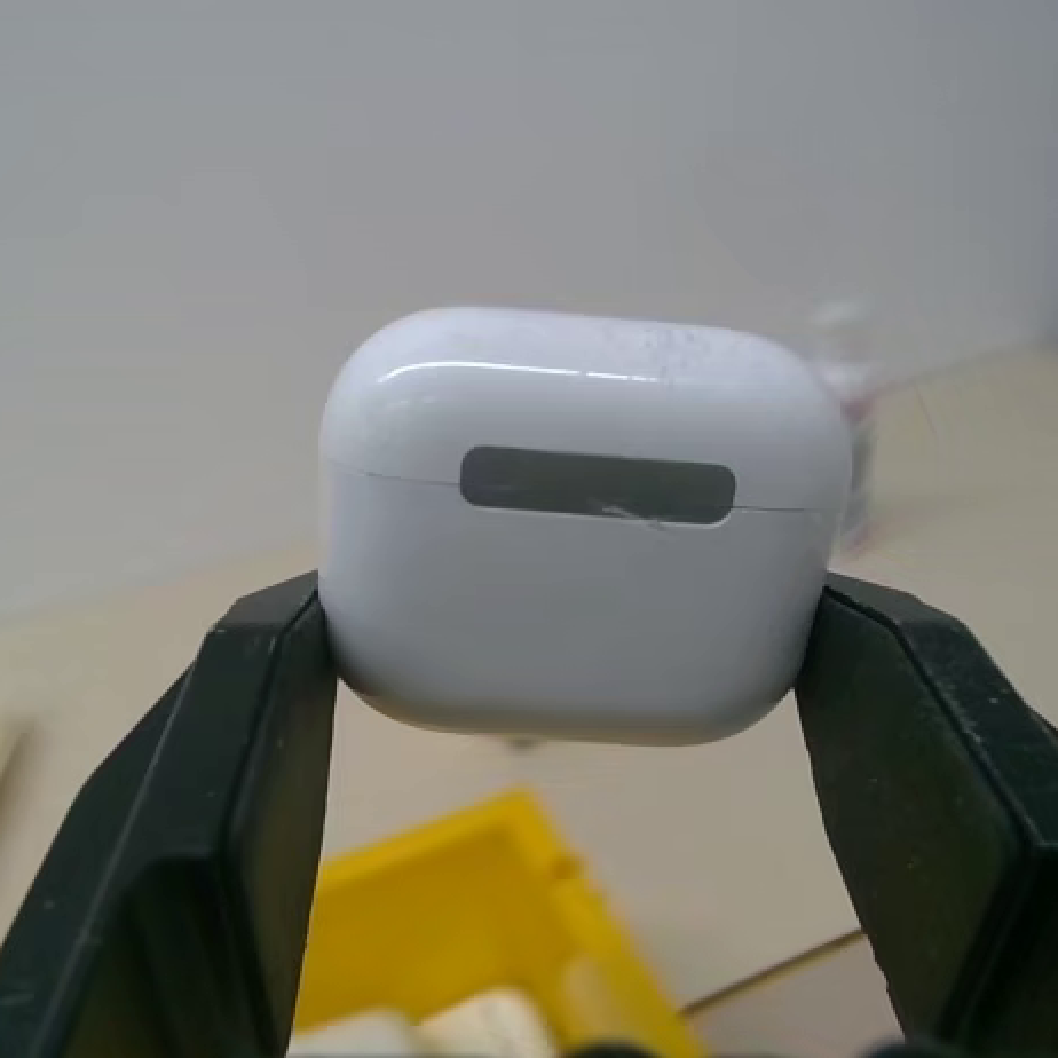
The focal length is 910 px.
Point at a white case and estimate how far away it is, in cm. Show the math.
Pixel: (582, 509)
Opposite edges: (322, 506), (827, 547)
Span in pixels = sqrt((827 - 322)^2 + (547 - 506)^2) = 507 px
True span: about 4.7 cm
Distance from the camera = focal length * true span / span in pixels = 910 * 4.7 / 507 = 8.4 cm
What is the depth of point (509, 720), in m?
0.090
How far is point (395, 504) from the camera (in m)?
0.081
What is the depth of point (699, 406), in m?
0.079
